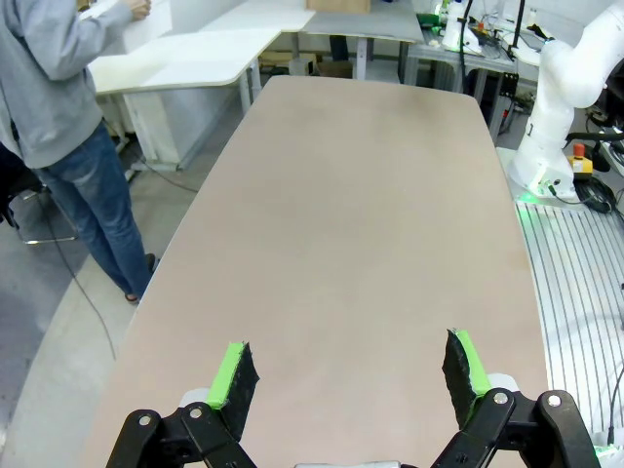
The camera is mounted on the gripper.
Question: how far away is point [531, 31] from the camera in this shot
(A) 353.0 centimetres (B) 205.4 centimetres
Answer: (B)

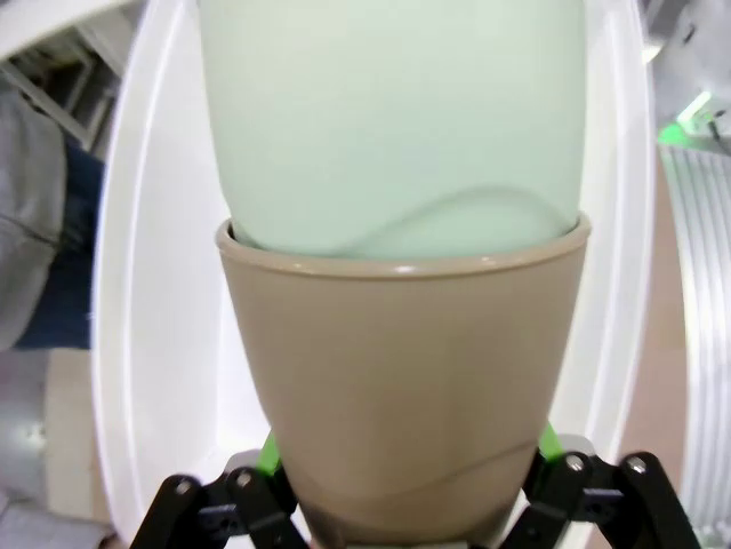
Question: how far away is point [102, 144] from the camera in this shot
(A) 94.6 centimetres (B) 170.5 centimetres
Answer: (B)

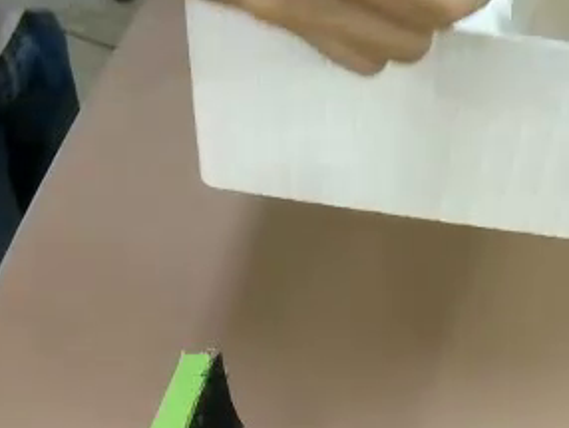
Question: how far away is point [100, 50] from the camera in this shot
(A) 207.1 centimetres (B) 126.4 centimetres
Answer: (A)

